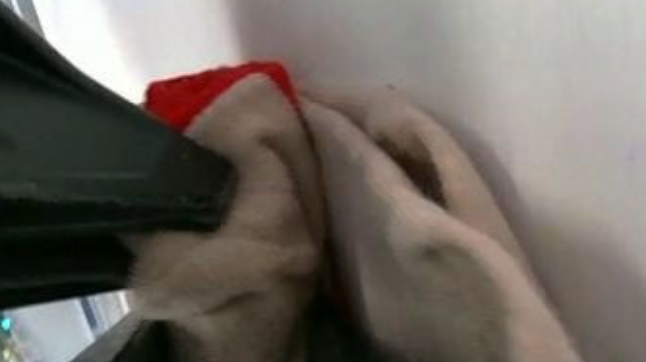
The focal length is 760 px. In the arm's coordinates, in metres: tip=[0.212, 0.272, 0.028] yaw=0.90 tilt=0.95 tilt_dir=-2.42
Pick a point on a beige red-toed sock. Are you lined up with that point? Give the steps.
Beige red-toed sock: at (252, 343)
Spot straight below the gripper: (319, 274)
Gap right in the image ≈ 0.018 m, ignoring height (the point only appears left of the landing spot because of the viewpoint)
Gap up in the image ≈ 0.017 m, ignoring height (the point only appears below the landing spot because of the viewpoint)
Image right, in the arm's axes = (cos(yaw), sin(yaw)) = (cos(0.90), sin(0.90)) = (0.622, 0.783)
Image up, in the arm's axes = (-sin(yaw), cos(yaw)) = (-0.783, 0.622)
Move = gap right · image right + gap up · image up = 0.018 · (0.622, 0.783) + 0.017 · (-0.783, 0.622) = (-0.002, 0.025) m
Goal = tip + move = (0.212, 0.272) + (-0.002, 0.025) = (0.210, 0.297) m
Distance to move = √((-0.002)² + 0.025²) = 0.025 m
Lined up (within 0.02 m)? 0.025 ≥ 0.02, so no
